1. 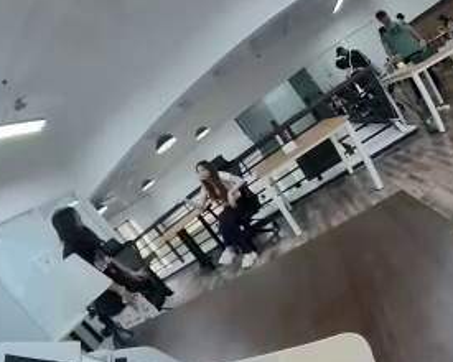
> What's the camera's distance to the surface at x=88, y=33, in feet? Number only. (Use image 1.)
9
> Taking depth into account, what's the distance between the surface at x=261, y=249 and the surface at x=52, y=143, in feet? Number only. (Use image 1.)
13
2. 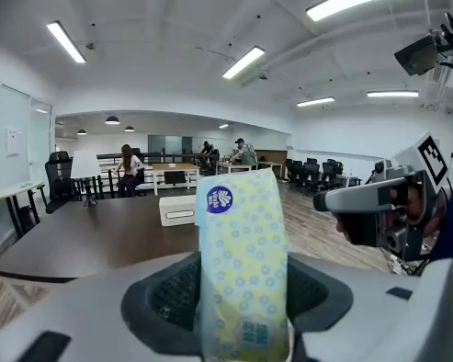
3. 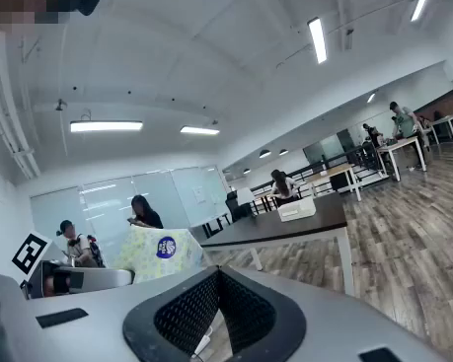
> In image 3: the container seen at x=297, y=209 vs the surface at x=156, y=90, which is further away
surface at x=156, y=90
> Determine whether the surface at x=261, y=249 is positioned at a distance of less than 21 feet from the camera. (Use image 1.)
yes
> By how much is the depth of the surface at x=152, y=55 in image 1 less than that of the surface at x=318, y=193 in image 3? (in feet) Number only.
2
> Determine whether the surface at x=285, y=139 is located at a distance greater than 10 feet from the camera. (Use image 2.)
yes
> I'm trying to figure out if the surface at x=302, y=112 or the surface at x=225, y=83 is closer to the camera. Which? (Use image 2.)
surface at x=225, y=83
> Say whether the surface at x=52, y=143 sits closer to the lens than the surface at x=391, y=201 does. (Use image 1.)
no
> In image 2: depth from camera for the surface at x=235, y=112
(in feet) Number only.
14
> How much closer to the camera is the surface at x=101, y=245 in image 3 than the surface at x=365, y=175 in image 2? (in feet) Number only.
3
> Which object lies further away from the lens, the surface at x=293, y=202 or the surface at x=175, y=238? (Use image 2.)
surface at x=293, y=202
